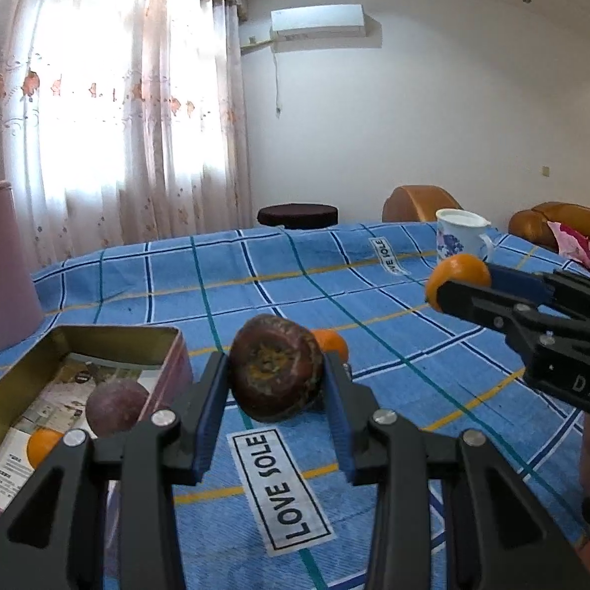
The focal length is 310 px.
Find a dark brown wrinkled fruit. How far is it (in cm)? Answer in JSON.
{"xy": [276, 357], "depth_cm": 10.8}
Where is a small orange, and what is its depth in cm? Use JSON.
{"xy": [461, 267], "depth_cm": 14.0}
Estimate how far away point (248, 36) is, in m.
2.102
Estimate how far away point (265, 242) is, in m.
0.486
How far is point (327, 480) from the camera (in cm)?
15.5
